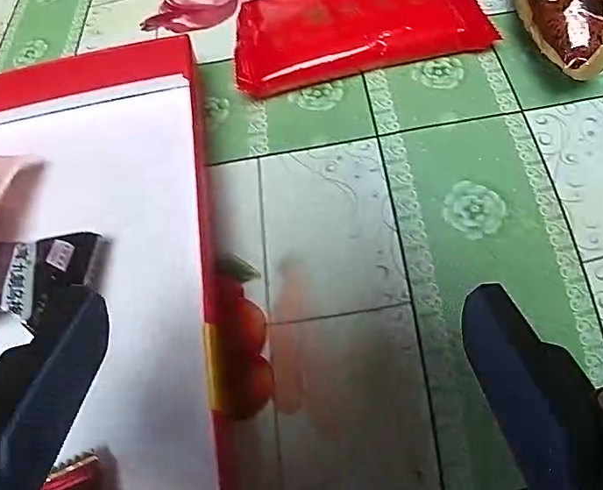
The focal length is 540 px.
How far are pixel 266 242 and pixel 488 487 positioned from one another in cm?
11.1

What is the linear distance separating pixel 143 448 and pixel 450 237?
12.2 cm

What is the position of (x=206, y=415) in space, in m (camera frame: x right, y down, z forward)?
(-0.029, 0.054, 0.161)

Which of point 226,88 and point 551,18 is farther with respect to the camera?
point 226,88

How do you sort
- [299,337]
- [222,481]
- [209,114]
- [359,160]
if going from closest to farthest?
1. [222,481]
2. [299,337]
3. [359,160]
4. [209,114]

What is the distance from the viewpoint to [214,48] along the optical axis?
240 millimetres

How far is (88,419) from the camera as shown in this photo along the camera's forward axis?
16.2 centimetres

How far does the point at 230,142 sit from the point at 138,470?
0.129 m

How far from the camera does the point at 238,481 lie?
0.152 m

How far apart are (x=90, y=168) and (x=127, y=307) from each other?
0.065m

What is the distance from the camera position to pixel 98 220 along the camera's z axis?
0.646 feet

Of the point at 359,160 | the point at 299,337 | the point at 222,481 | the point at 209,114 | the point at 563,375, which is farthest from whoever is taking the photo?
the point at 209,114

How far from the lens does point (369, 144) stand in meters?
0.203

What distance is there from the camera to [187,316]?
0.177 meters

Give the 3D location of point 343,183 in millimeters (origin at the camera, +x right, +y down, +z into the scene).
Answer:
(15, -22, 197)

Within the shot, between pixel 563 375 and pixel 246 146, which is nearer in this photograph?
pixel 563 375

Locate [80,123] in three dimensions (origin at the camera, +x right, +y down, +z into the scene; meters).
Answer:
(-0.098, -0.051, 0.220)

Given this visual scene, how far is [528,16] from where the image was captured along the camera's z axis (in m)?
0.201

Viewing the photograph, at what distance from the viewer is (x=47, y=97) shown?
0.715 ft

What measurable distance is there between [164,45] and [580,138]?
173 mm

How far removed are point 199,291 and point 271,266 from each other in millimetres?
26

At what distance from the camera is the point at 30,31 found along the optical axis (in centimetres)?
27.1

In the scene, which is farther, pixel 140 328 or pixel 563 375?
pixel 140 328
